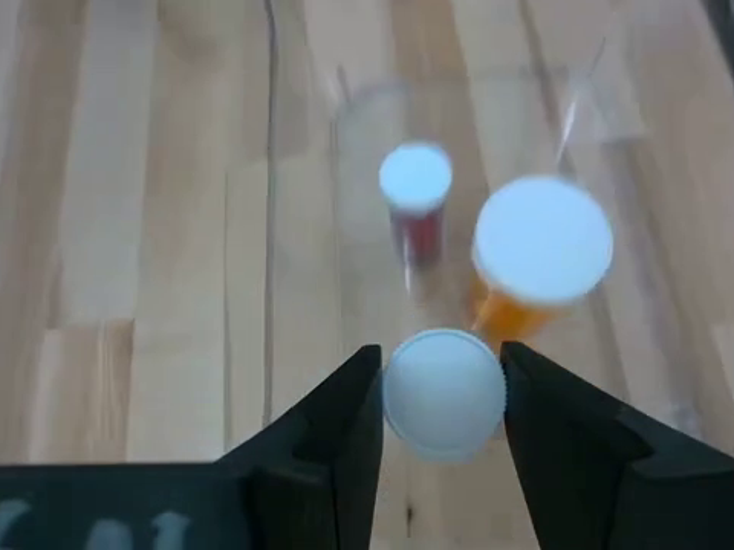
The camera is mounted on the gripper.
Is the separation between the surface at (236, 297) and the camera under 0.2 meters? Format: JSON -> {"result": false}
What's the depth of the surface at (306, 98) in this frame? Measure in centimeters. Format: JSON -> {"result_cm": 27.2}
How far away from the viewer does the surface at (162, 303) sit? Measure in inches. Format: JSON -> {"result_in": 9.5}
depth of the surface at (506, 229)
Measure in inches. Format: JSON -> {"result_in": 6.2}
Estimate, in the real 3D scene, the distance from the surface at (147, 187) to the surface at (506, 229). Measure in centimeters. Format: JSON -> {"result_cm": 19.4}
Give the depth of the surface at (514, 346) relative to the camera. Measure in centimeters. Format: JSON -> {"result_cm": 10.2}
